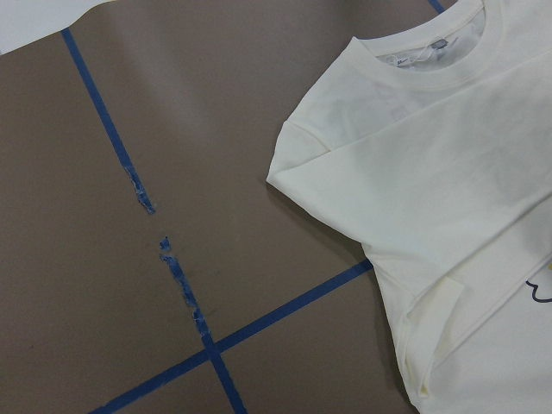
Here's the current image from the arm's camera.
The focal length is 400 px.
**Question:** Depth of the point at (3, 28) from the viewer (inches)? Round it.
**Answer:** 18 in.

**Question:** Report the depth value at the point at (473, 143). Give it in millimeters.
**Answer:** 412 mm.

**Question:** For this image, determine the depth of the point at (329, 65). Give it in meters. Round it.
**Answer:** 0.45 m.

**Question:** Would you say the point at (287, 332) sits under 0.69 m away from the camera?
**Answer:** Yes.

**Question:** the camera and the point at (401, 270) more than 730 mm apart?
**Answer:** No.

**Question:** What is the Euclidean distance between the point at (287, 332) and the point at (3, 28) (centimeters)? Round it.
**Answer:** 47 cm.

